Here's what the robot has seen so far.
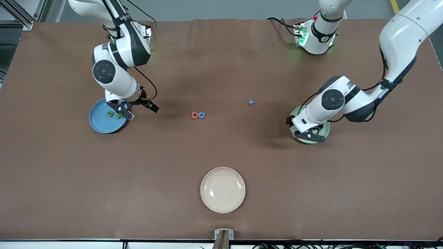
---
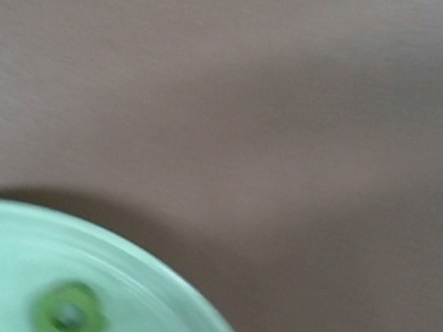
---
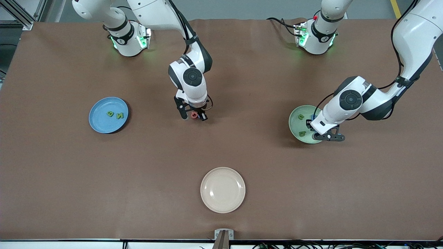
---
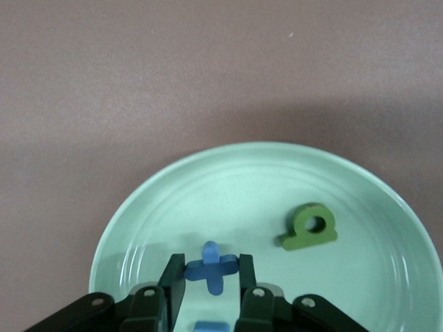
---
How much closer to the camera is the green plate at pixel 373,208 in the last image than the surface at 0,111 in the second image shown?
34 millimeters
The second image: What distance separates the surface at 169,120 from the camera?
192 millimeters
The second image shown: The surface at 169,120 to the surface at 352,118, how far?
66 millimeters
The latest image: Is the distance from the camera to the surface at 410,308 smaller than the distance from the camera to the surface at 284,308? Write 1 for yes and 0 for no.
0
